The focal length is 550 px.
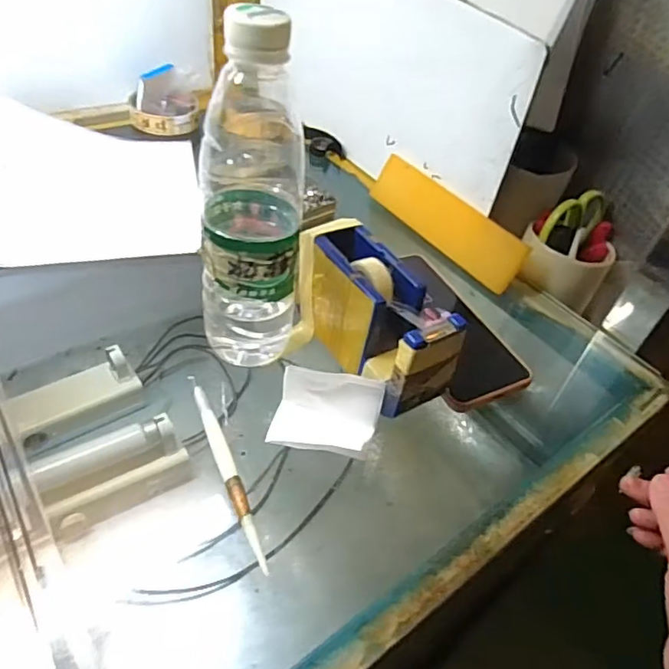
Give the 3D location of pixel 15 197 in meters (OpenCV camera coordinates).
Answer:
(-0.298, -0.128, 0.509)

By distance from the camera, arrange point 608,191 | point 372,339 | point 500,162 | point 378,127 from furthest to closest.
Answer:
point 378,127
point 608,191
point 500,162
point 372,339

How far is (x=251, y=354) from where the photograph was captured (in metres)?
0.418

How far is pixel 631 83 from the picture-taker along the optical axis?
0.490 metres

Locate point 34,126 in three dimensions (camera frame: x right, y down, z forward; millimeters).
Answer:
(-300, -208, 545)

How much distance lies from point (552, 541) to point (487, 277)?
77.0cm

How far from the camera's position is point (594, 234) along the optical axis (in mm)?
540

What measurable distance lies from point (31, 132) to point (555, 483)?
1.862 ft

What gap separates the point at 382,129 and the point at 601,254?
258mm

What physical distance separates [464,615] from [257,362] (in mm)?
847

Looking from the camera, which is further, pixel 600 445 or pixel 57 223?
pixel 57 223

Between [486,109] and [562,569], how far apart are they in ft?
3.035

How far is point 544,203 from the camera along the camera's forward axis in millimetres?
544

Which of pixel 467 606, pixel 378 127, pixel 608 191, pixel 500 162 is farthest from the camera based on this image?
pixel 467 606

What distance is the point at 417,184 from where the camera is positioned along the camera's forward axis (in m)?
0.554

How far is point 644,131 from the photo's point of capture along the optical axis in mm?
488

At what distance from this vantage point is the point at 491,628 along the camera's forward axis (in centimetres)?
102.8

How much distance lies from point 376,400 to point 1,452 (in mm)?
232

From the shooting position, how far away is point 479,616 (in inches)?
40.54

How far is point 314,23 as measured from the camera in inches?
24.34

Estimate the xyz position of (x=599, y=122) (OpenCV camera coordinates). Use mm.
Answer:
(255, -204, 526)

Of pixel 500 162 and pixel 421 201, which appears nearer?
pixel 500 162

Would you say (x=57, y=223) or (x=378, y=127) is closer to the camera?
(x=57, y=223)
